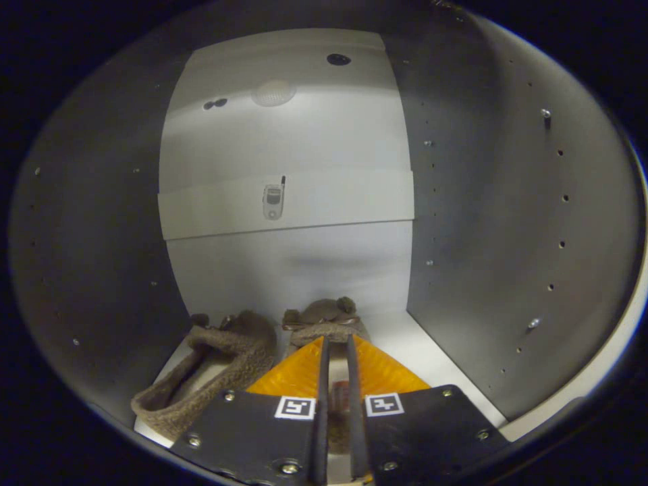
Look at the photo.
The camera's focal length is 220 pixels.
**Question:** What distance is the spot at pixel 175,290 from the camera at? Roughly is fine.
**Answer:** 27 cm

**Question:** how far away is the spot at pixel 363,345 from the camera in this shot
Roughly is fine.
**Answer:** 12 cm

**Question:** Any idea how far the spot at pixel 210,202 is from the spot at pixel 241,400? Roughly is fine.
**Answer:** 26 cm

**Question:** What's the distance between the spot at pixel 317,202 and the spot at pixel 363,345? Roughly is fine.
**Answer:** 20 cm

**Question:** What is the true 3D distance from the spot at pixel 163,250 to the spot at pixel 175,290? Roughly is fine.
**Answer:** 7 cm

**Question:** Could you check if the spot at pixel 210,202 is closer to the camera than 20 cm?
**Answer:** no

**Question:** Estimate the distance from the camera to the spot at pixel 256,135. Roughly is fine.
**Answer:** 24 cm

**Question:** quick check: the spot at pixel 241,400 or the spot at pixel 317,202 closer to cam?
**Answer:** the spot at pixel 241,400

